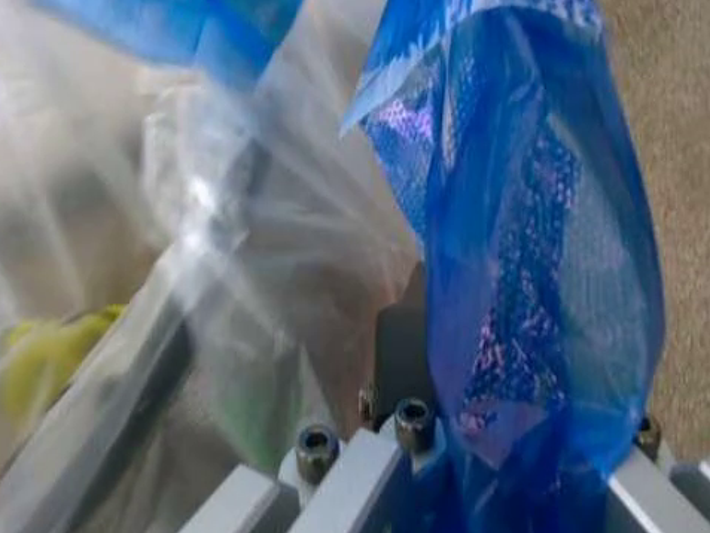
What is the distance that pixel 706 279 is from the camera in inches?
11.88

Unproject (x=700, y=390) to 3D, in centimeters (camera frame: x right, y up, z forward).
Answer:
(21.2, -5.7, 27.9)

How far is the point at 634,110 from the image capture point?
0.37 meters

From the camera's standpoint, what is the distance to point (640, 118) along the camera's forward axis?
36.8 centimetres

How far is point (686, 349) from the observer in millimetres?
291

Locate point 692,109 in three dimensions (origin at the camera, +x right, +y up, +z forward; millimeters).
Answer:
(258, 90, 351)

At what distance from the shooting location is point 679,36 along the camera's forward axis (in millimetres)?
381

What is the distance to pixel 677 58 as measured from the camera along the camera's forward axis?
37.4 centimetres

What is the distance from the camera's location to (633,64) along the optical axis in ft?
1.28

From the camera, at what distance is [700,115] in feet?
1.14

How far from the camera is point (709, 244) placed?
12.14 inches
